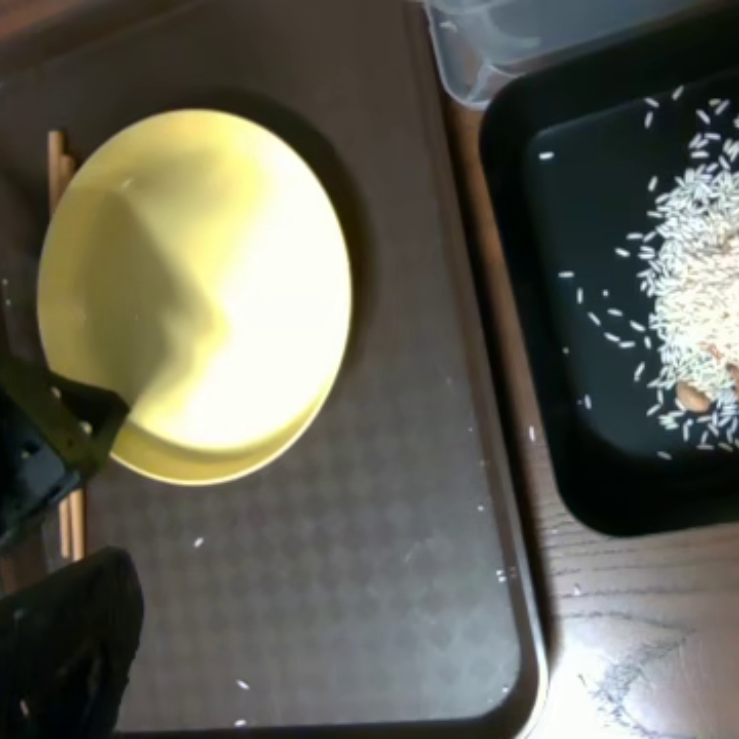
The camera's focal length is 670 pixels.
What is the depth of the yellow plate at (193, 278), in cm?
35.5
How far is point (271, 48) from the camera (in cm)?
33.4
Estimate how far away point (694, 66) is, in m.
0.276
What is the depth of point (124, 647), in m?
0.092
